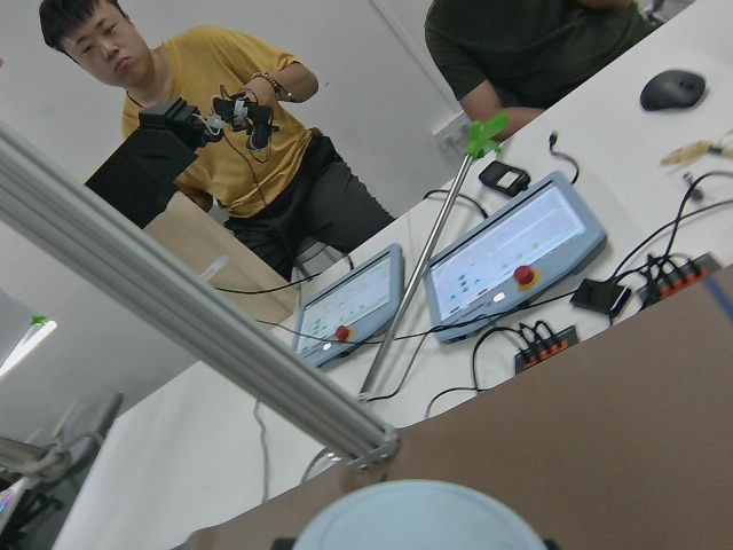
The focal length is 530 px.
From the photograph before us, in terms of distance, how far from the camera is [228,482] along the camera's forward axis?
103.5 cm

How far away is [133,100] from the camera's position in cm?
146.5

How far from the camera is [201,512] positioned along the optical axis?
3.385 feet

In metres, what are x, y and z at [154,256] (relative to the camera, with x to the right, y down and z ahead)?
(-0.190, -0.015, 0.470)

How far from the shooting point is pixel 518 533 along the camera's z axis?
0.542 ft

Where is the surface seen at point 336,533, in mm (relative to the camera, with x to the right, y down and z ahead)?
(-11, 87, 178)

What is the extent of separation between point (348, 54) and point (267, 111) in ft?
4.171

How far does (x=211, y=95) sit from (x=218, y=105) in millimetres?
436

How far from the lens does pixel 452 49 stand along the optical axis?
1355 mm

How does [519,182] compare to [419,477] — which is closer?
[419,477]

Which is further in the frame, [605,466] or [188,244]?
[188,244]

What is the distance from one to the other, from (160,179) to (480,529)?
1081mm

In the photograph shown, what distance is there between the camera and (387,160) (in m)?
2.496

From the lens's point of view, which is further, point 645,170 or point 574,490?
point 645,170

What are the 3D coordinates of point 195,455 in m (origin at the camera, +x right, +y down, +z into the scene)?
(-0.391, 0.413, 1.199)

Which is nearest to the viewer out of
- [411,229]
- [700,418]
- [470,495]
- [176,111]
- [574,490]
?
[470,495]

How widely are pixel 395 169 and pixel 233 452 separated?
1714 millimetres

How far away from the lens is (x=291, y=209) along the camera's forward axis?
1.583 meters

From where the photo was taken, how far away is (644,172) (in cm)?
80.3

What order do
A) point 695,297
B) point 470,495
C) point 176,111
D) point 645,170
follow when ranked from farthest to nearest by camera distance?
1. point 176,111
2. point 645,170
3. point 695,297
4. point 470,495

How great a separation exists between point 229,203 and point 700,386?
139.3 cm

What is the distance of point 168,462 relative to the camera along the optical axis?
1265mm

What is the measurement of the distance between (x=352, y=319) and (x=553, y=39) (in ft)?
2.804
